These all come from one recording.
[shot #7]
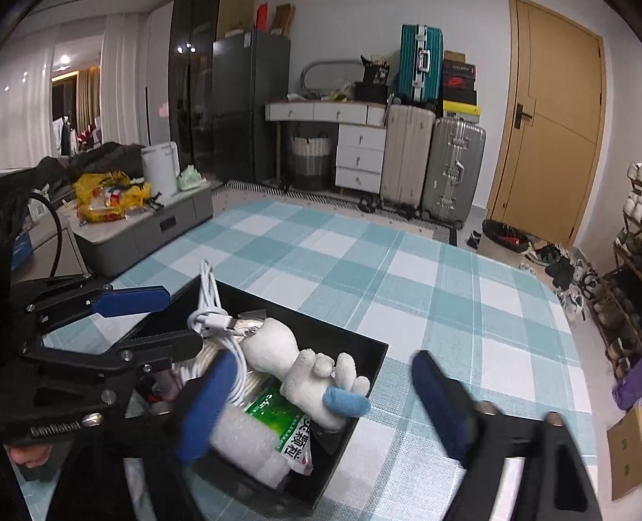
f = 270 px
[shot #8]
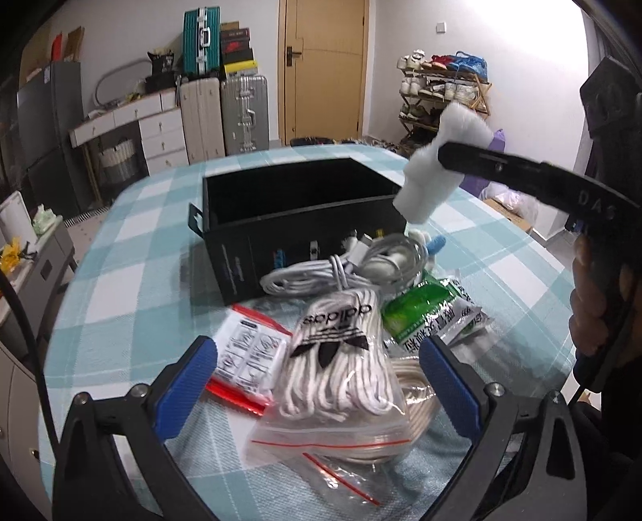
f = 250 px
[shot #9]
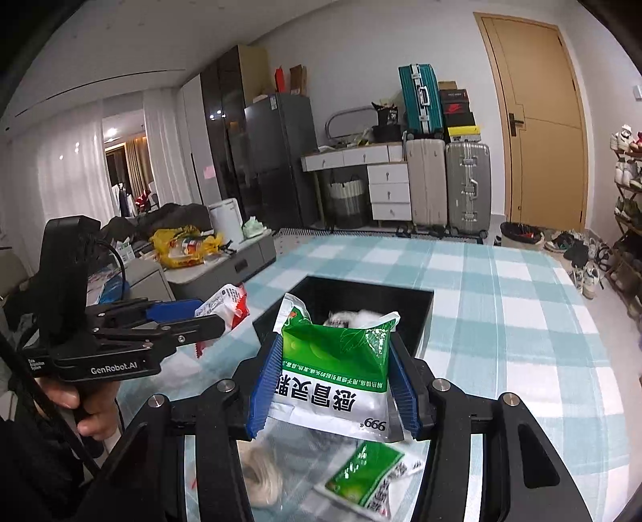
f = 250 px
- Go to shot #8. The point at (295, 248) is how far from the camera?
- 185 mm
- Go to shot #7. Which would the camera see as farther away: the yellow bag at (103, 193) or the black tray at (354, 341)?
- The yellow bag
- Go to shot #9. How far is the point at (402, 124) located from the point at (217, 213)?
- 1570 mm
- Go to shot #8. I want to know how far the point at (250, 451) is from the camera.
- 109 mm
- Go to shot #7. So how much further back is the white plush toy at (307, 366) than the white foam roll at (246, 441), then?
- 42 mm
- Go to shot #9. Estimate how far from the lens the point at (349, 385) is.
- 98 mm
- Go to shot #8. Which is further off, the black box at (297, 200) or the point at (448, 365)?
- The black box at (297, 200)
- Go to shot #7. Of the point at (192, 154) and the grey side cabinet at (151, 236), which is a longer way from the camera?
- The point at (192, 154)
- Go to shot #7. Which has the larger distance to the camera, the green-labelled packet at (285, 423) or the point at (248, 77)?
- The point at (248, 77)
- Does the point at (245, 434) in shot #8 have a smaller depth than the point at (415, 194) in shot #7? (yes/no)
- Yes
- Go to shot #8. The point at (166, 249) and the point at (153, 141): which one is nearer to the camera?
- The point at (166, 249)
